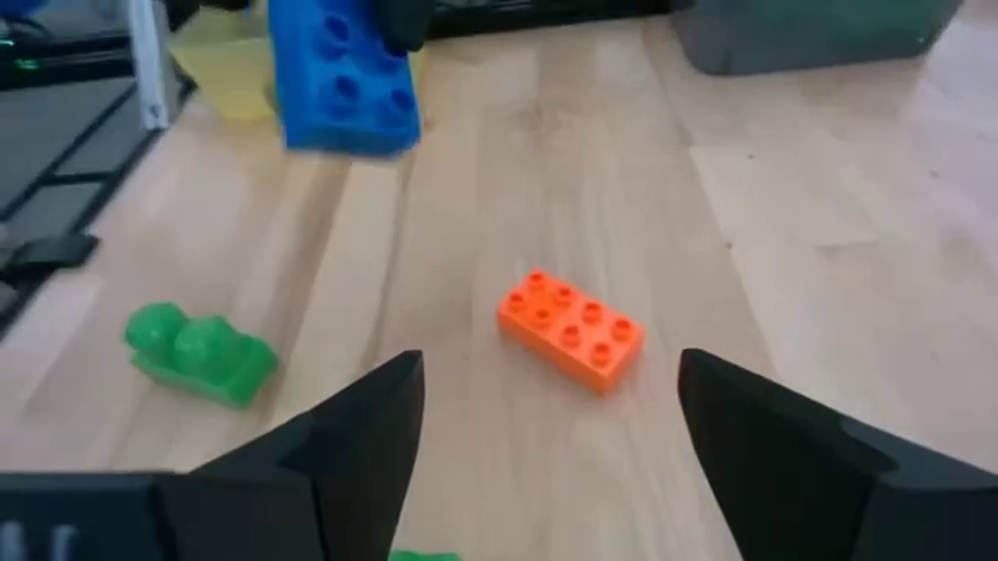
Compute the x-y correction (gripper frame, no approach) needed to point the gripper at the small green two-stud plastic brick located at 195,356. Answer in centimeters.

Move the gripper 14.5 cm left and 5.1 cm down.

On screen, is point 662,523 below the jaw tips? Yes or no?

Yes.

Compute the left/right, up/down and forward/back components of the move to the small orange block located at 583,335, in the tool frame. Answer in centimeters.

The TCP reaches the small orange block located at 583,335 after a tool-frame translation of 2.6 cm right, 4.3 cm down and 10.4 cm forward.

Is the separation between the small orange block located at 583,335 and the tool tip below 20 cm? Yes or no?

Yes

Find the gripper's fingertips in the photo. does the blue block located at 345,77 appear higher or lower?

In the photo, the blue block located at 345,77 appears higher than the gripper's fingertips.

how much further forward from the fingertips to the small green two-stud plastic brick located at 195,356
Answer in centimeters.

Looks like 10.0 cm.

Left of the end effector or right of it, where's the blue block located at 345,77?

It's left for the blue block located at 345,77.

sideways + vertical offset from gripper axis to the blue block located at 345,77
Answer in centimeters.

In the tool frame, pointing the fingers straight at the blue block located at 345,77 calls for a shift of 4.9 cm left and 6.0 cm up.

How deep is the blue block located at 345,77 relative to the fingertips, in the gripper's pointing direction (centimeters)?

That'd be 4.0 cm.

